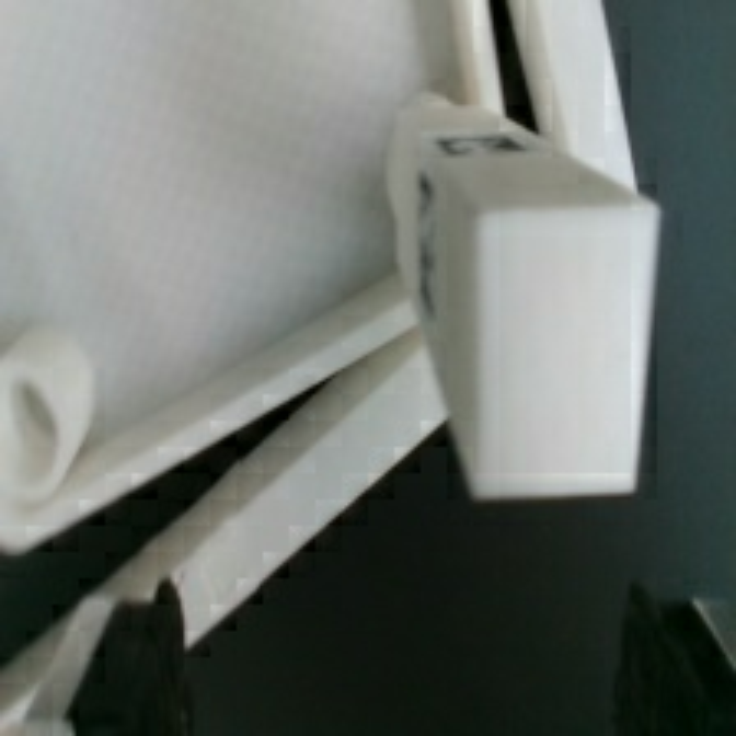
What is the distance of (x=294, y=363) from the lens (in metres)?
0.203

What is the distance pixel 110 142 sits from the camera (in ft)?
0.657

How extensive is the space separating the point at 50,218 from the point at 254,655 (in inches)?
5.53

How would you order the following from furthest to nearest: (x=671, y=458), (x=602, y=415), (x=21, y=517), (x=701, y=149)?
(x=671, y=458)
(x=701, y=149)
(x=21, y=517)
(x=602, y=415)

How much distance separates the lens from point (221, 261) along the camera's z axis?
0.213 meters

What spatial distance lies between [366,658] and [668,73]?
201 millimetres

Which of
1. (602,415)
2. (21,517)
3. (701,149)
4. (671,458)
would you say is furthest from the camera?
(671,458)

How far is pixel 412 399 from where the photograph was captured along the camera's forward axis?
8.10 inches

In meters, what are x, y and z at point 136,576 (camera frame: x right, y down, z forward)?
(-0.104, 0.053, 0.228)

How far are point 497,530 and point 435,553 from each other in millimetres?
31

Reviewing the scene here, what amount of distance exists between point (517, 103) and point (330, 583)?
148mm

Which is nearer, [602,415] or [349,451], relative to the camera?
[602,415]

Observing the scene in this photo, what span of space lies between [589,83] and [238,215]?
136 millimetres

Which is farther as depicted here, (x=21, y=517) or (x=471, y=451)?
(x=21, y=517)

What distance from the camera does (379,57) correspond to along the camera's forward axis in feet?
0.664

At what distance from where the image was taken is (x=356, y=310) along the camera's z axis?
0.210 m

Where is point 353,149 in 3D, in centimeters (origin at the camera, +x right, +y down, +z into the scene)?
(-0.8, -4.8, 20.9)

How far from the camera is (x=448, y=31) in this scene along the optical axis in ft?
0.664

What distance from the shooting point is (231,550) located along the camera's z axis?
0.214 metres

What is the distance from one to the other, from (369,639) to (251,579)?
0.227ft

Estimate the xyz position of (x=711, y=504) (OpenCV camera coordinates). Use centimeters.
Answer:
(16.9, 4.0, 26.0)

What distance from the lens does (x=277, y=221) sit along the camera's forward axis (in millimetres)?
212

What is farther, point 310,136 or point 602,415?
point 310,136
